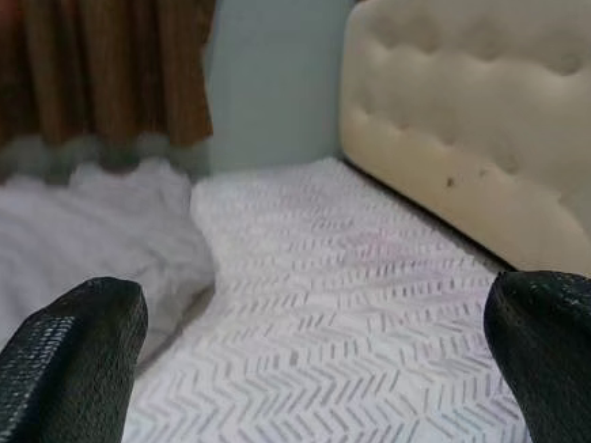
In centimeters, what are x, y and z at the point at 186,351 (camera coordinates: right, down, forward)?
(-13.2, 15.8, 66.3)

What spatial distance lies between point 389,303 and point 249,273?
0.22 meters

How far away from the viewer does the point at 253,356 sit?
650 millimetres

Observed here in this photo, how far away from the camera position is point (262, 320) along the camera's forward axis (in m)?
0.73

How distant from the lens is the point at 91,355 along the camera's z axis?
7.4 centimetres

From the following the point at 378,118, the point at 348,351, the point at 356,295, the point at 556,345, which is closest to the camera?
the point at 556,345

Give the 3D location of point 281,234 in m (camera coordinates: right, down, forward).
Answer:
(-0.025, 0.024, 0.988)

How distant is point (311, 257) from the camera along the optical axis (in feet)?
2.95

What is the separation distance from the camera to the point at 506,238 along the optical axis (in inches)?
31.43

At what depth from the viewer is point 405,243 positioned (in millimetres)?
942

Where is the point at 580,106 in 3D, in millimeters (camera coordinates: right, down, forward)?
(339, -136, 669)

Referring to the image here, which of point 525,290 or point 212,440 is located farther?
point 212,440

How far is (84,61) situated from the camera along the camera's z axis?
111.6cm

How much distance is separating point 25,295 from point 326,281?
43.0 centimetres

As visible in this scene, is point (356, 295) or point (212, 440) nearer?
point (212, 440)

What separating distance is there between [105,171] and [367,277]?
66.6 centimetres

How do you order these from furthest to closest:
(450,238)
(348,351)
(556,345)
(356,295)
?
(450,238) > (356,295) > (348,351) > (556,345)

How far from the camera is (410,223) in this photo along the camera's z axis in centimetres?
101.9

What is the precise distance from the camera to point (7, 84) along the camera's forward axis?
1091 millimetres

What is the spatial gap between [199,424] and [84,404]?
1.684 ft

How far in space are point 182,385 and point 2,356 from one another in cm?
56.3

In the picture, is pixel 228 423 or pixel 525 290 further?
pixel 228 423

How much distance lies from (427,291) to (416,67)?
42.2cm
